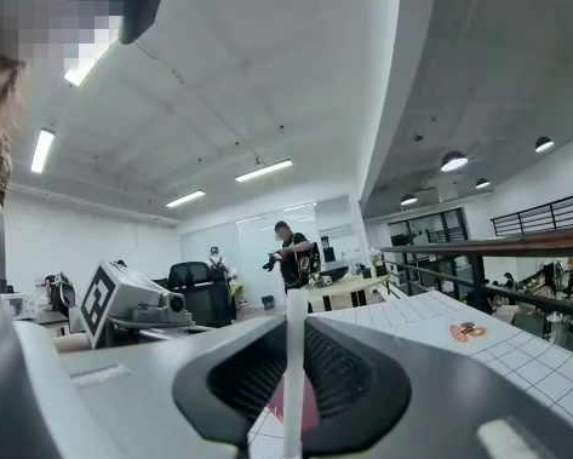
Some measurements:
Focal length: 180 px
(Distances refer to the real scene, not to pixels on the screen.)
What's the straight distance from the point at (443,105) over to the point at (160,196)? Reply in plain English.
Looks like 7.29 m.
Find the distance between the point at (446,185) and the camera. Reply in plain English.
Roughly 4.46 m.
Say the depth of the point at (459,170). Reply in plain English.
I'd estimate 4.27 m.
Camera-to-point at (160,196) range? Reply in plain English.
About 4.90 m.
What's the camera depth reading for the point at (276,294)? Reply in plain English.
Maybe 4.33 m.
Work out how far the point at (443,105) is from the camera's viewpoint. Reply in plain English.
Close to 2.30 m.
How much larger is the depth of the point at (218,207) than that of the point at (302,222)? Reply in plain English.
That's about 0.71 m.
dist the point at (302,222) to the point at (218,207)? Reply in plain English.
That's roughly 2.47 m.
